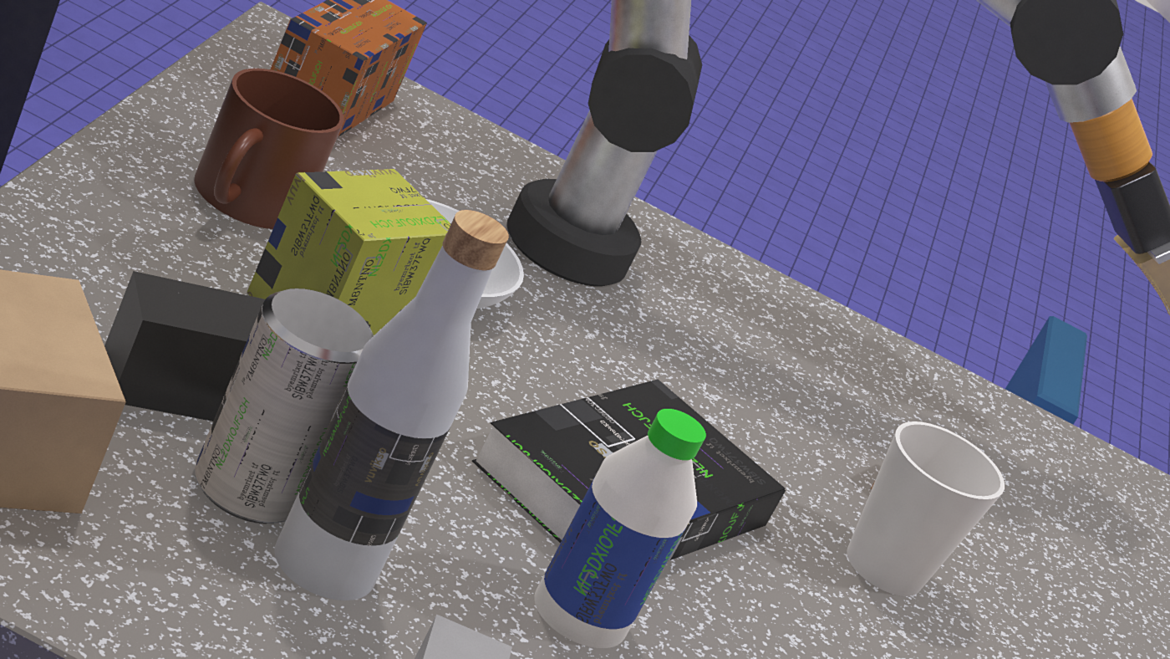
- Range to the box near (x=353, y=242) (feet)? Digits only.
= 4.7
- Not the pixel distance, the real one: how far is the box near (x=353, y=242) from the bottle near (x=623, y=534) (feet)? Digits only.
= 0.9
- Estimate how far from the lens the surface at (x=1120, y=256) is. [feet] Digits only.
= 13.6
